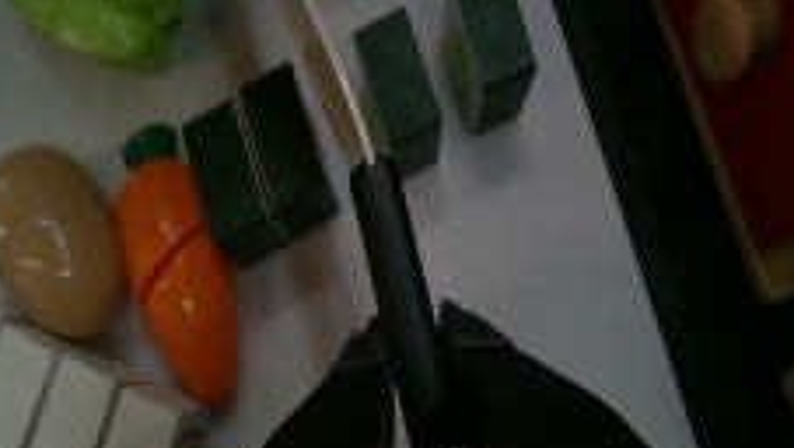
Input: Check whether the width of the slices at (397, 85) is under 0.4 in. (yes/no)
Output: no
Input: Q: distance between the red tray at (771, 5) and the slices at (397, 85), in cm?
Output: My estimate is 13.4 cm.
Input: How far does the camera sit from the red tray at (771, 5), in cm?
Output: Depth: 19.0 cm.
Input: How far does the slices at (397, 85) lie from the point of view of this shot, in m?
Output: It's 0.210 m away.
